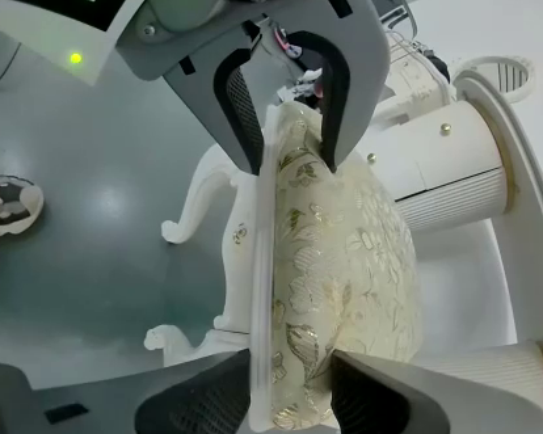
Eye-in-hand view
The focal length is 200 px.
Estimate the distance from the camera to the surface at 148,152. Tell me briefly.
Answer:
Close to 38.3 centimeters.
Out of the surface at 419,154 and the surface at 147,138, which is closer in? Answer in a sentence.
Answer:
The surface at 147,138 is the nearer one.
How far is the surface at 447,328 from me, looking through this camera? Tell me briefly.
Answer:
About 57.0 centimeters from the camera.
